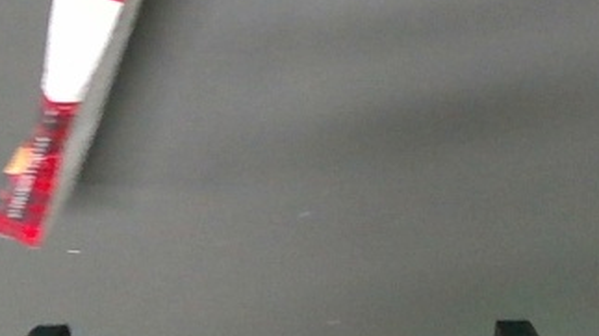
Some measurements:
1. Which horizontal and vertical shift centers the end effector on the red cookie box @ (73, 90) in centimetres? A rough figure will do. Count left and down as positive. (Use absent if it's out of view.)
(+15, -1)
